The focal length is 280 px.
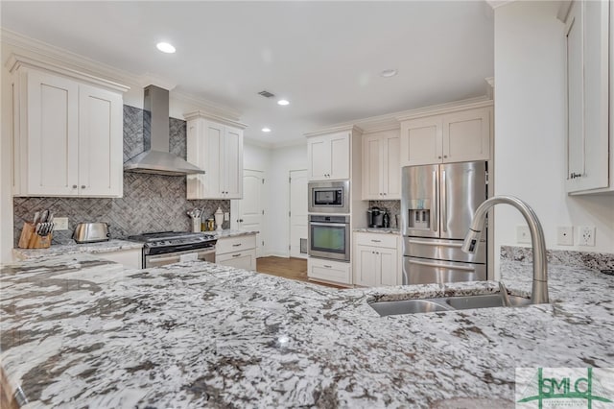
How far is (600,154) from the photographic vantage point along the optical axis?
1.20 metres

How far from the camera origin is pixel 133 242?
2697 mm

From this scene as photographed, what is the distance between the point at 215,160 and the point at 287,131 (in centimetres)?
206

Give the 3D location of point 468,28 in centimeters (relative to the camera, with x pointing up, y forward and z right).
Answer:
(140, 223, 128)

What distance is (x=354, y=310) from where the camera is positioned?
83 cm

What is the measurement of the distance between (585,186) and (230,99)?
3.60 m

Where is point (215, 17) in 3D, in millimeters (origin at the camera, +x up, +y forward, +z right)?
(1409, 2115, -692)

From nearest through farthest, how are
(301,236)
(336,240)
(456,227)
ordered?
(456,227), (336,240), (301,236)

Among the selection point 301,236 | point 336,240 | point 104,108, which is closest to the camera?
point 104,108

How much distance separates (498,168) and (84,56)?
3645mm

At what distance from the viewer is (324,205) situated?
14.8 ft

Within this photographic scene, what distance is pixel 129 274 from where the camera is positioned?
4.00 ft

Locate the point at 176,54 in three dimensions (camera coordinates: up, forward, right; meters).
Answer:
(1.40, 2.62, -1.23)

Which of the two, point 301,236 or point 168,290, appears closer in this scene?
point 168,290

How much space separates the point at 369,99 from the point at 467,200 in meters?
1.78

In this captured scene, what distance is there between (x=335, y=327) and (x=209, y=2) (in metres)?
2.25

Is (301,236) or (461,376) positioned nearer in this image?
(461,376)

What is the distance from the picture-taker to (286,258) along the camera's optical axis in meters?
6.34

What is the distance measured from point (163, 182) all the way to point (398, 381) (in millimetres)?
3564

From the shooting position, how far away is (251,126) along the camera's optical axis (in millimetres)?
5051

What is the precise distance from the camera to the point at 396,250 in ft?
12.7

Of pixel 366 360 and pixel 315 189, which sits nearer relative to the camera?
pixel 366 360

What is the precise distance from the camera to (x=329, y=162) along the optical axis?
4477mm
